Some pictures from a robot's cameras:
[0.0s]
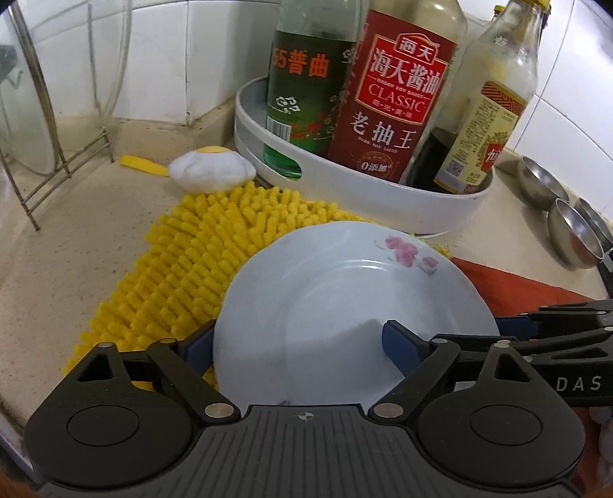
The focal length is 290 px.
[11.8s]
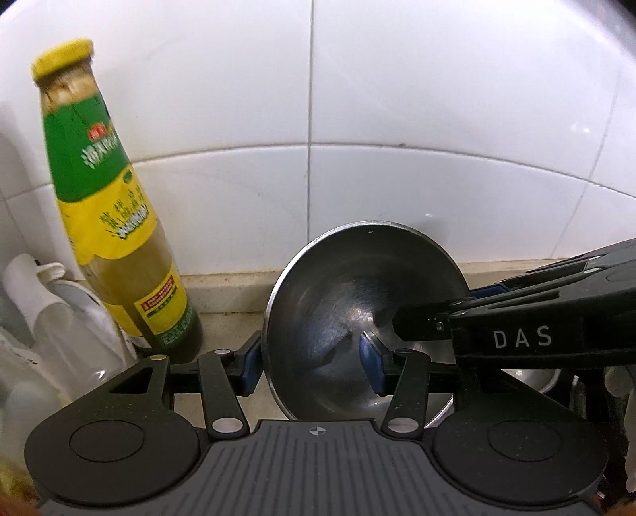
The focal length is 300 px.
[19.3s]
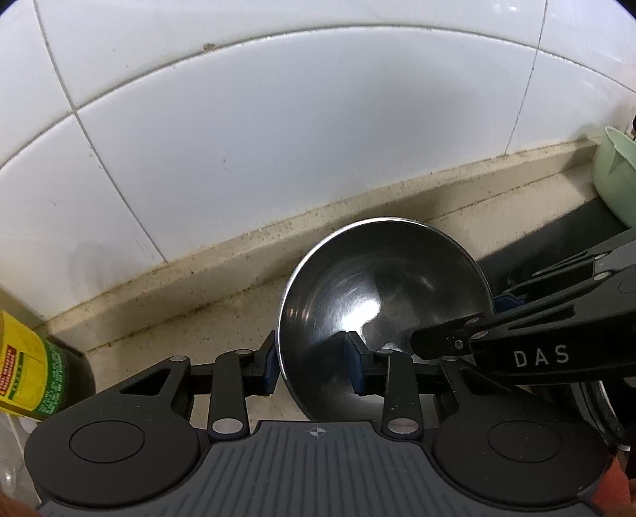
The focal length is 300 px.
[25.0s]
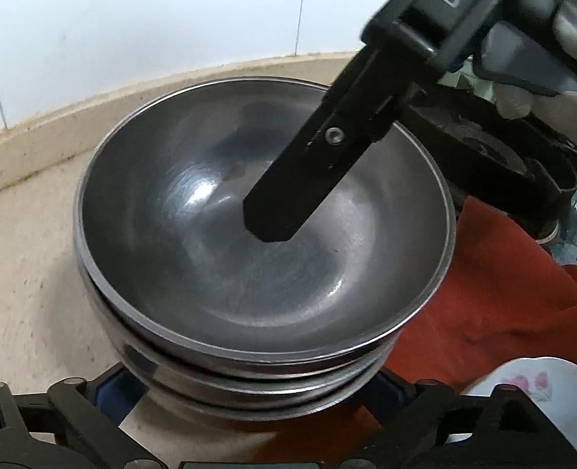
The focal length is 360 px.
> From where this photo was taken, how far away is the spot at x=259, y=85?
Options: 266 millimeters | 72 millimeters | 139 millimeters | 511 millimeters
139 millimeters
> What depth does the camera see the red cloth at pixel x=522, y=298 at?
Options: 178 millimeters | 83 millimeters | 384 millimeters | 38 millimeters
178 millimeters
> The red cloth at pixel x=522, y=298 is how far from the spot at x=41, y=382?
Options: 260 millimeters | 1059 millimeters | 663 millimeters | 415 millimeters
260 millimeters
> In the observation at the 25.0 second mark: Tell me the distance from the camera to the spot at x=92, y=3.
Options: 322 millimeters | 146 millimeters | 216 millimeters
216 millimeters
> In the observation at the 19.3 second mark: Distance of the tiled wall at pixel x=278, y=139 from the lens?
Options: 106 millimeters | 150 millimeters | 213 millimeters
150 millimeters
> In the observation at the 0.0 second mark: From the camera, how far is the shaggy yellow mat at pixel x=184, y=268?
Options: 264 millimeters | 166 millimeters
166 millimeters
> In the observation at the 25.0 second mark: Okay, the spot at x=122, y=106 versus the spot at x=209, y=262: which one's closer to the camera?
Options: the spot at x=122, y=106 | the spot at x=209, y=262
the spot at x=209, y=262
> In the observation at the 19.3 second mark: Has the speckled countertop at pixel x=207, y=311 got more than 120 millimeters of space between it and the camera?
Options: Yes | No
Yes
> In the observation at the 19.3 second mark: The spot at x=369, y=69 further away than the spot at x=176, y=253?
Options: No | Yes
No
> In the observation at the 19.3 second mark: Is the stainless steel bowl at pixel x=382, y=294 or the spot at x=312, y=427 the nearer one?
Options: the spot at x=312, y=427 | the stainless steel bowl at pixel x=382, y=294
the spot at x=312, y=427
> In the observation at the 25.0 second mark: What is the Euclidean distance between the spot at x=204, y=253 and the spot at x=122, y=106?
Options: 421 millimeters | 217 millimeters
217 millimeters
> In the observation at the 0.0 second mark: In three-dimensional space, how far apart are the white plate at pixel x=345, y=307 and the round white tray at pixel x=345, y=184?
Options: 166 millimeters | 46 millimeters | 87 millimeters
87 millimeters
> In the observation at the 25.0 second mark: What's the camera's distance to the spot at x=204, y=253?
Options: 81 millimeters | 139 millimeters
139 millimeters
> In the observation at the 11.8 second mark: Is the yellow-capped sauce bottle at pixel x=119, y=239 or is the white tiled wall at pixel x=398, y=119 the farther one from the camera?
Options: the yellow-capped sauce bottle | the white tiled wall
the white tiled wall
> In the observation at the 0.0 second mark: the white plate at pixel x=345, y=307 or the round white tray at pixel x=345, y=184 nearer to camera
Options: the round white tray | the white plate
the white plate
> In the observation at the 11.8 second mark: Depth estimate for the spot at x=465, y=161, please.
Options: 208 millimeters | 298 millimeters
208 millimeters
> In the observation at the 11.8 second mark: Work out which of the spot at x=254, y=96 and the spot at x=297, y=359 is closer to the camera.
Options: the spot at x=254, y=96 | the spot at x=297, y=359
the spot at x=297, y=359
